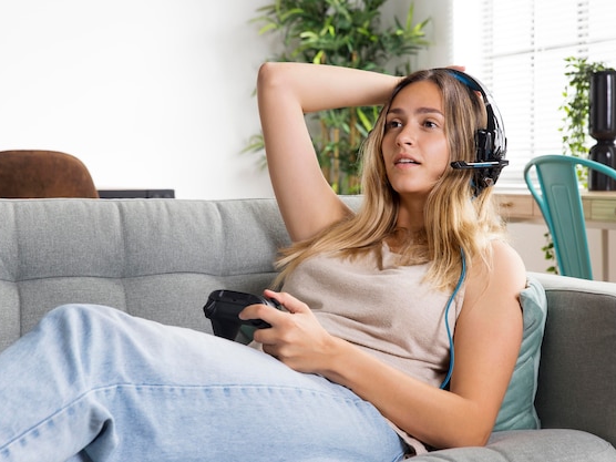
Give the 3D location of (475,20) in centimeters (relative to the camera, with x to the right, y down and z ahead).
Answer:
(86, -107, 428)

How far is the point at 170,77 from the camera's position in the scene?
429 cm

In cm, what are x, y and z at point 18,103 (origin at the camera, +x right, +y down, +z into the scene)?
(-134, -59, 389)

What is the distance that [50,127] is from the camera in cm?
398

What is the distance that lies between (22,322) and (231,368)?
0.54 meters

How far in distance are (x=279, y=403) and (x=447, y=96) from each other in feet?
2.30

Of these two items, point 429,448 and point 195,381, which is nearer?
point 195,381

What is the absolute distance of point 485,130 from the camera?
151 cm

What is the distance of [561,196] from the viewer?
2.60 metres

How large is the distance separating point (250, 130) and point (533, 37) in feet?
5.03

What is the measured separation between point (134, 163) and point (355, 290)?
3008 mm

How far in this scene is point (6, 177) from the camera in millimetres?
2263

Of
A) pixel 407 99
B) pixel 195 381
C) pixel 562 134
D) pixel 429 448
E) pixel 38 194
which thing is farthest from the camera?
pixel 562 134

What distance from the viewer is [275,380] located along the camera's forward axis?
1.13m

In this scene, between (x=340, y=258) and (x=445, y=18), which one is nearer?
(x=340, y=258)

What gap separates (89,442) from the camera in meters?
0.98

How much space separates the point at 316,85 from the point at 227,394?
0.85 metres

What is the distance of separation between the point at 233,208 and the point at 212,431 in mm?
740

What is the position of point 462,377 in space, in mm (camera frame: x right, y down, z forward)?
(235, 222, 1277)

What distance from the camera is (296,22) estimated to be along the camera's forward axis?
4.54 metres

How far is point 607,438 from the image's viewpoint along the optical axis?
4.14 feet

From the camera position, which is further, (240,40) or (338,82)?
(240,40)

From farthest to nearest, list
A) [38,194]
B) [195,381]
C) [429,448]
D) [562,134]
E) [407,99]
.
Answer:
1. [562,134]
2. [38,194]
3. [407,99]
4. [429,448]
5. [195,381]
